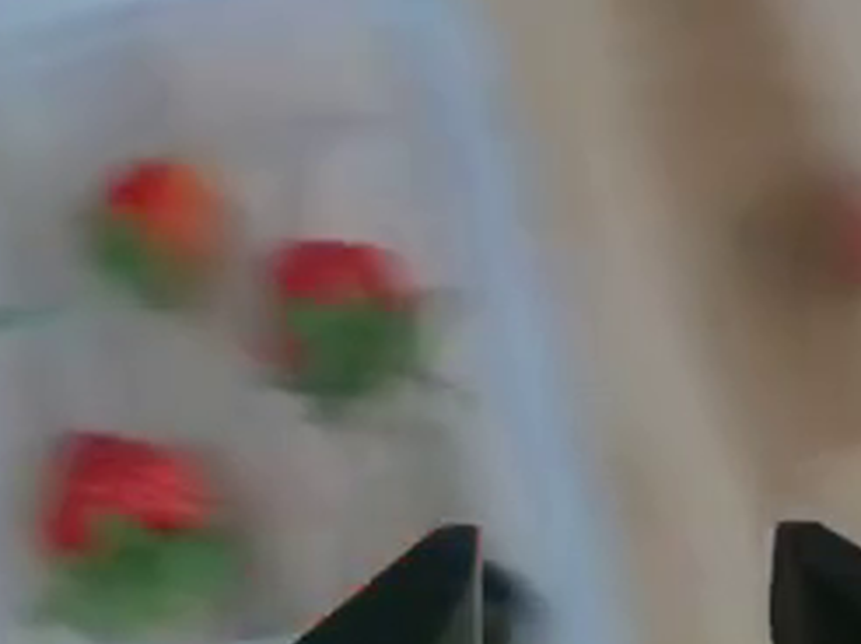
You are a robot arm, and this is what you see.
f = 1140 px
Is the breadth of the green-topped strawberry at (134,533) smaller than 3.9 inches? -> Yes
